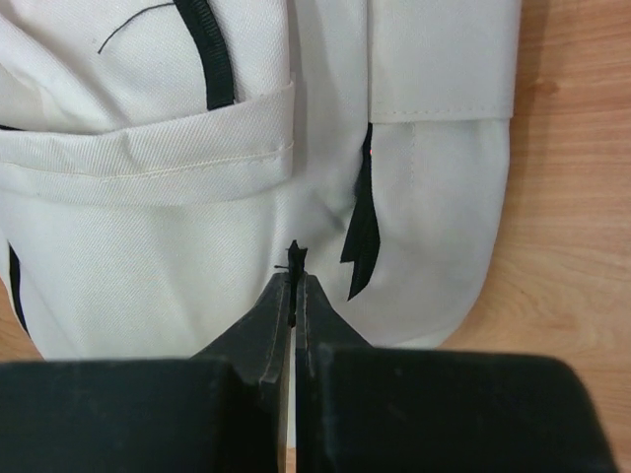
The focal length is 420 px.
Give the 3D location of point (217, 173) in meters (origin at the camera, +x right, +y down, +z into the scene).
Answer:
(-0.037, -0.024, 0.158)

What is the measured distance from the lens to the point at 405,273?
176mm

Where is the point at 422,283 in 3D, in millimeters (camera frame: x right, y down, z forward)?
(44, 19, 177)

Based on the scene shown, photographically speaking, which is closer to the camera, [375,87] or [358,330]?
[375,87]

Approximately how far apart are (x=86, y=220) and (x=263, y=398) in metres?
0.172

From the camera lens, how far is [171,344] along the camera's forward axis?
0.207 meters

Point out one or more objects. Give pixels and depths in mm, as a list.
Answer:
- bag (155,227): 182 mm

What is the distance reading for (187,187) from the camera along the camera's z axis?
0.162 m

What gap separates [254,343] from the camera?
0.279ft

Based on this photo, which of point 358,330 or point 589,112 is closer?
point 589,112

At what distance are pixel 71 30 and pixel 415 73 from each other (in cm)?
13.8

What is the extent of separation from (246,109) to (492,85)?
0.283ft

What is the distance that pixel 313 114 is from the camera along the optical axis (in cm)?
16.0

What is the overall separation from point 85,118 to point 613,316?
216 millimetres

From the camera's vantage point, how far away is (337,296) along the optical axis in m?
0.182

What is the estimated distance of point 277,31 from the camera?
0.459 ft

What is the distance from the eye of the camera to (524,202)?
0.170 meters
